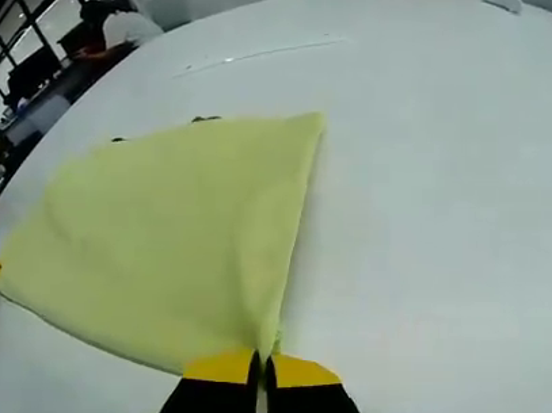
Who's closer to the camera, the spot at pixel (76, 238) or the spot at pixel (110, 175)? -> The spot at pixel (76, 238).
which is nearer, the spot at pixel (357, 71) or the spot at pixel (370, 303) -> The spot at pixel (370, 303).
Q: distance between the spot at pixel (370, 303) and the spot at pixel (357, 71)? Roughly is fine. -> Around 10 inches.
